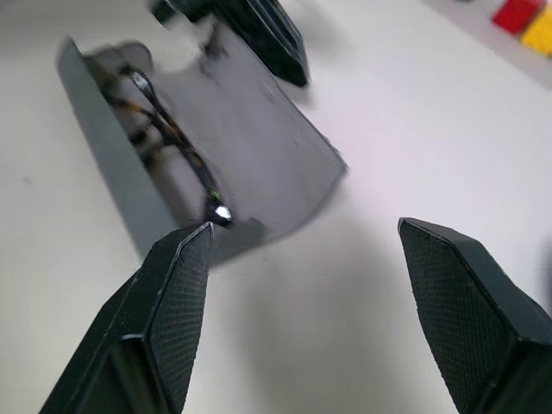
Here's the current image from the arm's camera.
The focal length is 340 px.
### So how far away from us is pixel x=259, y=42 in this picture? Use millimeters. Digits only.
211

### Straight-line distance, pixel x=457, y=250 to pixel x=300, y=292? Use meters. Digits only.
0.107

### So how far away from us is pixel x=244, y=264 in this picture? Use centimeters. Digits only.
17.5

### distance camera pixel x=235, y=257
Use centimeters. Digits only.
17.6

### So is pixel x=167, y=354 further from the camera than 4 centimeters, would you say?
Yep

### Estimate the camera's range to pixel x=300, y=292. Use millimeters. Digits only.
171

